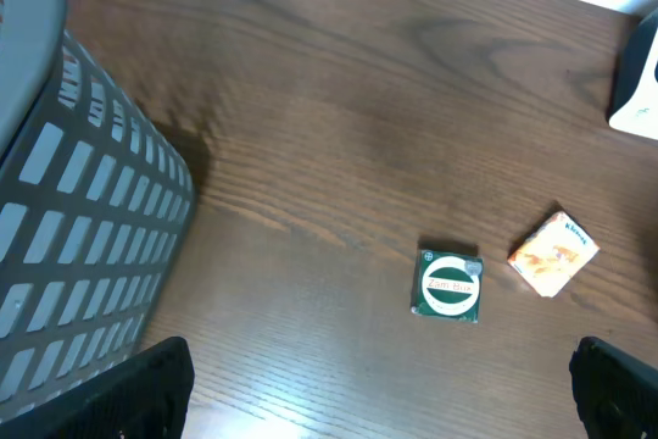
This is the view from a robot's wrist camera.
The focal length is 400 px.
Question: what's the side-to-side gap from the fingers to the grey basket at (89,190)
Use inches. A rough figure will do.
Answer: Left 6 inches

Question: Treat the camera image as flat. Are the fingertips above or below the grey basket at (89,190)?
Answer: Below

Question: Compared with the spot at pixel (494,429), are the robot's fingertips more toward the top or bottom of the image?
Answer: Top

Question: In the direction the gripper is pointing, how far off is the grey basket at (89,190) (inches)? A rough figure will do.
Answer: 5 inches

